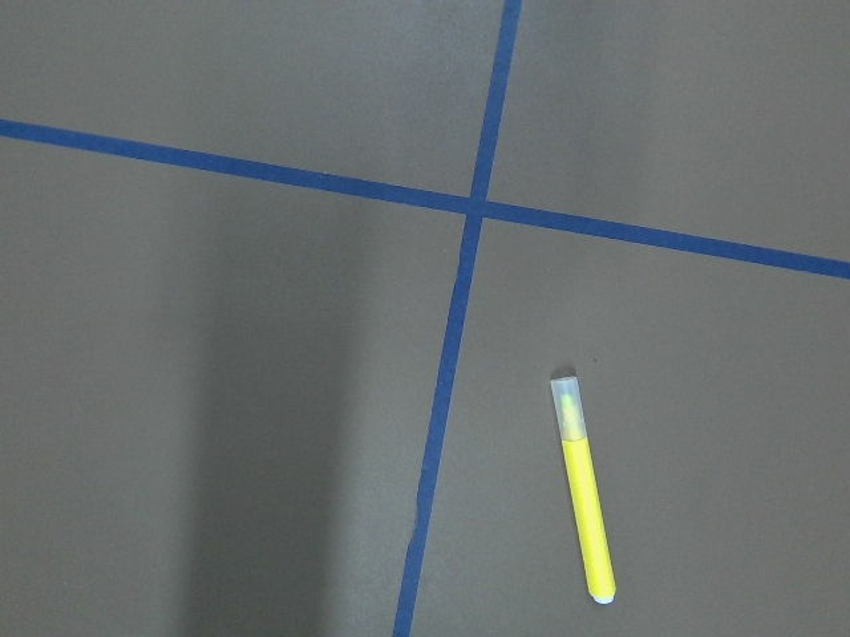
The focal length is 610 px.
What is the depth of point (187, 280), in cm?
36.5
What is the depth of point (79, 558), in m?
0.37
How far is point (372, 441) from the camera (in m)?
0.37
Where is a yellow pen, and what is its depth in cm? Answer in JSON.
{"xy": [565, 388], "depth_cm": 36.0}
